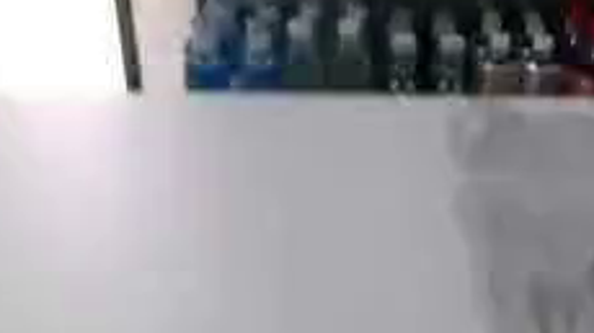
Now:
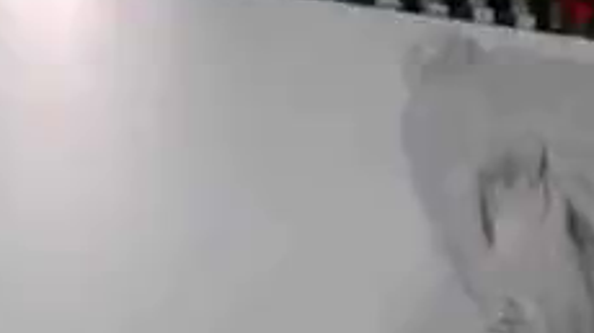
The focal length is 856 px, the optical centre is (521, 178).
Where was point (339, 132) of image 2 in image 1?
[399, 268]
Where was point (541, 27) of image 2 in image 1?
[559, 49]
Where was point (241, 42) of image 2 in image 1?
[281, 165]
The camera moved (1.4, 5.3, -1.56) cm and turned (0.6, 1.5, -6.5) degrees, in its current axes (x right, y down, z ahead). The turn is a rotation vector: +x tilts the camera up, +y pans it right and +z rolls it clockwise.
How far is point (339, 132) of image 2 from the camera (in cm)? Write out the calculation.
Same point in image 1: (399, 268)
Lens distortion: small
Without the rotation = (399, 268) rotated by (-0.6, -1.5, 6.5) degrees = (366, 262)
Shift in y = 262 - 132 = 130 px
Pixels from centre = 262 - 178 = 84 px
Depth = (focal length * move down - pixels from centre * move ahead) / shift = (856 * 5.3 - 84 * (-1.56)) / 130 = (4536.8 - (-131.04)) / 130 = 4667.84 / 130 = 35.9 cm
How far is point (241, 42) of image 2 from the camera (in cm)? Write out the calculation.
Same point in image 1: (281, 165)
Lens distortion: small
Without the rotation = (281, 165) rotated by (-0.6, -1.5, 6.5) degrees = (259, 145)
Shift in y = 145 - 42 = 103 px
Pixels from centre = 145 - 178 = -33 px
Depth = (focal length * move down - pixels from centre * move ahead) / shift = (856 * 5.3 - (-33) * (-1.56)) / 103 = (4536.8 - 51.48) / 103 = 4485.32 / 103 = 43.5 cm
